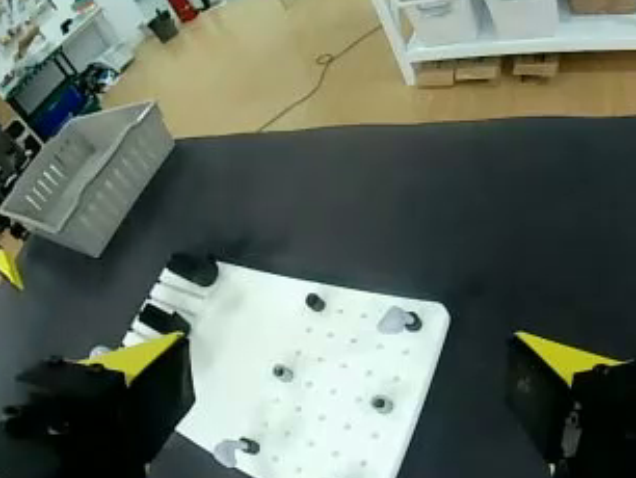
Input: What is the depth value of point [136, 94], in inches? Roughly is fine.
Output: 128
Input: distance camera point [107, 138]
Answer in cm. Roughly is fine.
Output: 73
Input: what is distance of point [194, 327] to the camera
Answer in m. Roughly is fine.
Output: 0.38
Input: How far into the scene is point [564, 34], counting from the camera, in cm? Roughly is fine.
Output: 125
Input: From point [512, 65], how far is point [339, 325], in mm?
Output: 1600
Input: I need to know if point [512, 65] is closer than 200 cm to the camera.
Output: yes
